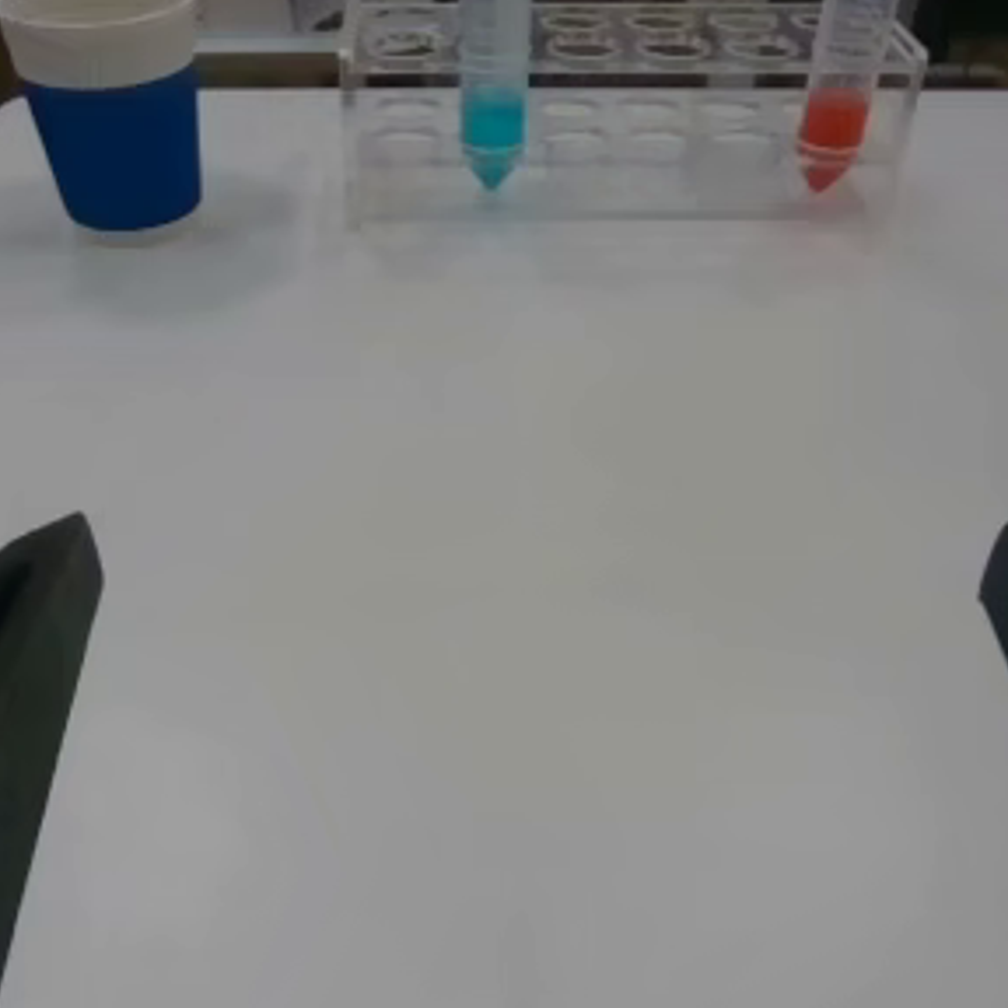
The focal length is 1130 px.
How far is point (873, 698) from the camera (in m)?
0.298
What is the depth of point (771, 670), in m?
0.305
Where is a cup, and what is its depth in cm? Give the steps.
Pixel: (103, 29)
Endpoints: (33, 110), (194, 104)
Size in the image = sqrt((194 - 33)^2 + (110 - 104)^2) = 161 px
True size: about 6.2 cm
Depth = focal length * true size / size in the image = 1130 * 6.2 / 161 = 43.5 cm
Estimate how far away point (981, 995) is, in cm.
23.8
